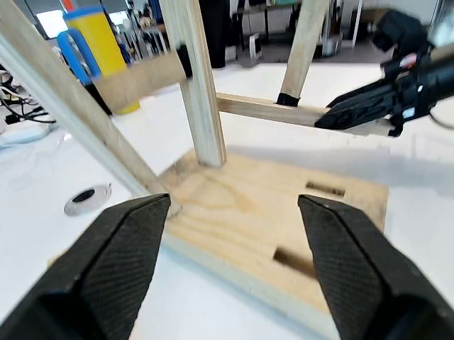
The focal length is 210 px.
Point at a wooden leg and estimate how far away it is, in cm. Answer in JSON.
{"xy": [181, 14], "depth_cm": 19.1}
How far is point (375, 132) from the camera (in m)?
0.249
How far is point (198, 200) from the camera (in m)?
0.226
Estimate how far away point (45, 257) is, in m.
0.226
